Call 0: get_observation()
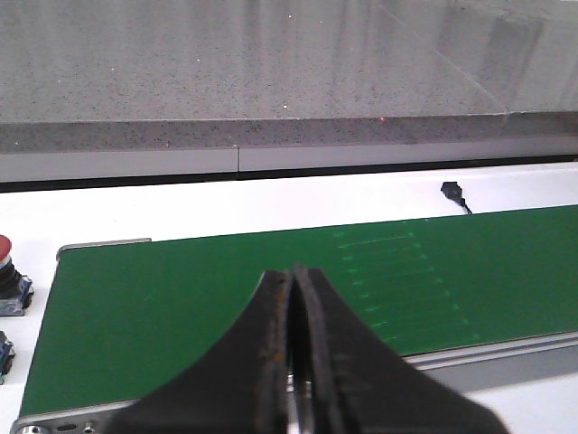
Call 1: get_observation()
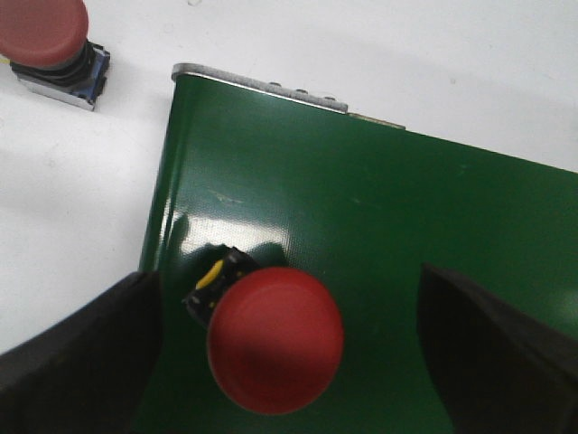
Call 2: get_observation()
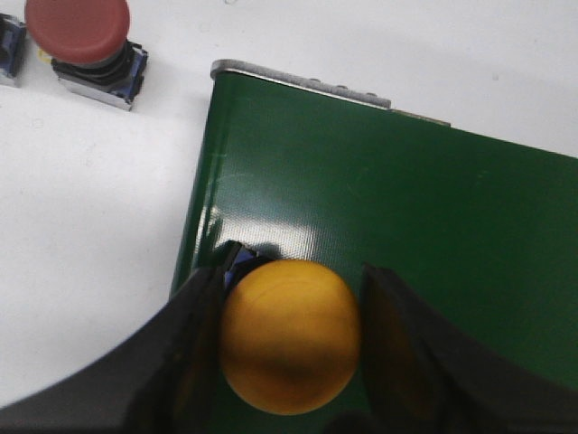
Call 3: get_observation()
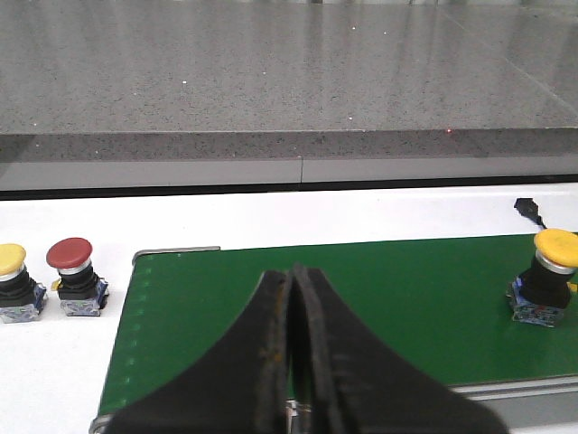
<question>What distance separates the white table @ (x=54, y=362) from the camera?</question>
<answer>15.5in</answer>
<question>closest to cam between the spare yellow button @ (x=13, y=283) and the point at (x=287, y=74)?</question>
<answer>the spare yellow button @ (x=13, y=283)</answer>
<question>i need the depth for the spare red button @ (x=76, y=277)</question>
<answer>15.9in</answer>
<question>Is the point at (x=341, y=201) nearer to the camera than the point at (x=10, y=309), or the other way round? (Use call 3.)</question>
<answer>the point at (x=10, y=309)</answer>
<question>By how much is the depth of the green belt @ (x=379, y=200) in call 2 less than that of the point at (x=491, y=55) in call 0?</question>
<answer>23.2in</answer>
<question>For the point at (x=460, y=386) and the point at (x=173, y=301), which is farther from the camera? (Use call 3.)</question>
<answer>the point at (x=173, y=301)</answer>
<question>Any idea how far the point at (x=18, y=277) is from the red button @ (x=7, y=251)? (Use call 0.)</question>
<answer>1.5in</answer>
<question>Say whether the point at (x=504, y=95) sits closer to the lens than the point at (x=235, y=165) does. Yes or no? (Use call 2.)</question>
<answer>no</answer>
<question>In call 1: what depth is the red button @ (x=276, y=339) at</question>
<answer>4.9in</answer>
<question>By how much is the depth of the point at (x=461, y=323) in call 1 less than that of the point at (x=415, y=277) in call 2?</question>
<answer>4.0in</answer>
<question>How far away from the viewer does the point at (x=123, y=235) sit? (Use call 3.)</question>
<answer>20.7in</answer>
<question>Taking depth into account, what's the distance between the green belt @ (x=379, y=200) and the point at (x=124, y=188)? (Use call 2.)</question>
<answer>5.4in</answer>
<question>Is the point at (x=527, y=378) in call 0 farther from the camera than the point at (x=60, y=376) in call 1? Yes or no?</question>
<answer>yes</answer>
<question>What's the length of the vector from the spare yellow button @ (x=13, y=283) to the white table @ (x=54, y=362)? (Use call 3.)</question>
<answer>3.1in</answer>
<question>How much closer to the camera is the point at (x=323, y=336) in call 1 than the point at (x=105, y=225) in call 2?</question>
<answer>4.3in</answer>
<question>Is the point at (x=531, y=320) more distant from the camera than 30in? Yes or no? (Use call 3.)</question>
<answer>no</answer>
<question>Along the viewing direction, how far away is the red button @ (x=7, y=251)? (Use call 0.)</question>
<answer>15.0in</answer>
